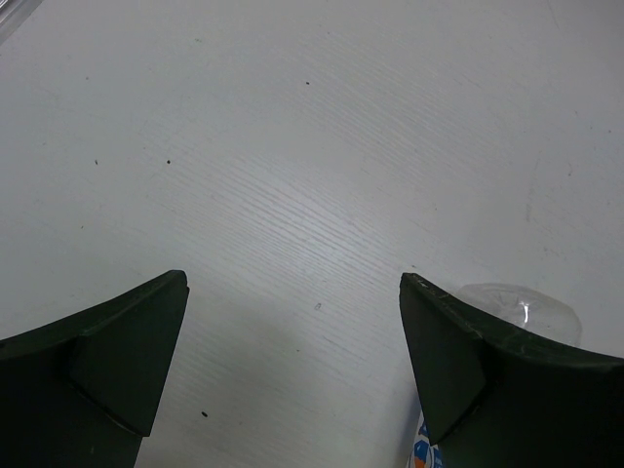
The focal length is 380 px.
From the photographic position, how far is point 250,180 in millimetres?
256

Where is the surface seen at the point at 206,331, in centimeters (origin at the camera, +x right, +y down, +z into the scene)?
(-6.0, 5.7, 23.2)

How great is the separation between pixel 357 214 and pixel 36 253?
200 mm

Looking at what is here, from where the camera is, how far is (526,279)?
0.945 ft

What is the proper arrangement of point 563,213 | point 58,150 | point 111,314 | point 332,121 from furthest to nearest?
point 563,213 > point 332,121 > point 58,150 > point 111,314

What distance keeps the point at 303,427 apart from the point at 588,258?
260 millimetres

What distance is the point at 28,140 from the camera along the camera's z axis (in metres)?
0.231

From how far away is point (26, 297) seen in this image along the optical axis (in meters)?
0.215

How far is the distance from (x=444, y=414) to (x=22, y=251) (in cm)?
23.6

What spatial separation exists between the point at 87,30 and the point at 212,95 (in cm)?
9.1

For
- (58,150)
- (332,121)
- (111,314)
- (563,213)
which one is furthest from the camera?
(563,213)

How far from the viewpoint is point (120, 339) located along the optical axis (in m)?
0.099

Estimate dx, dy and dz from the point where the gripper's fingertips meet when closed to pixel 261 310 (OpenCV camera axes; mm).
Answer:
(-22, 29, 92)

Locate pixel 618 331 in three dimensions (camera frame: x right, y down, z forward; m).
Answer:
(0.247, 0.073, 0.298)

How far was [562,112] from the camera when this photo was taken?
32.7cm

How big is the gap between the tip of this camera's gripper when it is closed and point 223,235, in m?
0.108

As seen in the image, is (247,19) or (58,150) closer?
(58,150)

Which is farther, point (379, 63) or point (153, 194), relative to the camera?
point (379, 63)

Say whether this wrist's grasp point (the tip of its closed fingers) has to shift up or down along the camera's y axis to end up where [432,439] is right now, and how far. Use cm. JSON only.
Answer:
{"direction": "down", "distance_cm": 4.2}

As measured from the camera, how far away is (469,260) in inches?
11.04

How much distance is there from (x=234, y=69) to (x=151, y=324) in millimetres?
209

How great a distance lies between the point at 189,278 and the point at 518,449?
20.0 centimetres

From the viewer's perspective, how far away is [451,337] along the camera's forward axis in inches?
3.74

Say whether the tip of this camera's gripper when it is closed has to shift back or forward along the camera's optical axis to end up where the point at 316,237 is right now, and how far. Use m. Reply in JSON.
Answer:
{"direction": "forward", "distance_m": 0.109}

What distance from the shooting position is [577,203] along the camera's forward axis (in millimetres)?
313

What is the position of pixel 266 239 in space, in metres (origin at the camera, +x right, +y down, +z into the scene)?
(-0.025, 0.001, 0.251)
